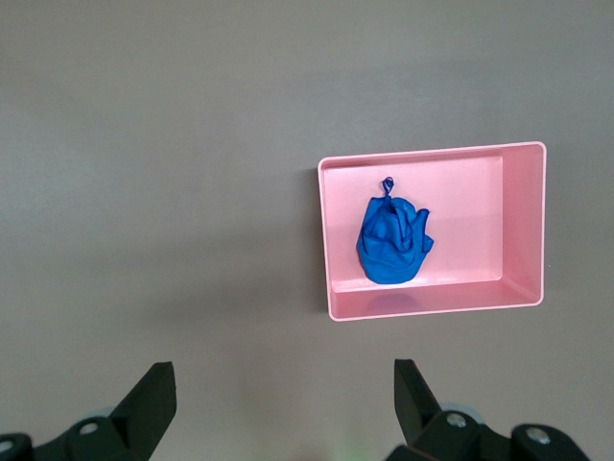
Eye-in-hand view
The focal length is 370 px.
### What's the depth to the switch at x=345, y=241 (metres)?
Not visible

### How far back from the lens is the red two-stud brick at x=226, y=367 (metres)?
Not in frame

### Length of the straight line joining the surface at x=15, y=29 and the surface at x=498, y=79 (metres)?
0.764 m

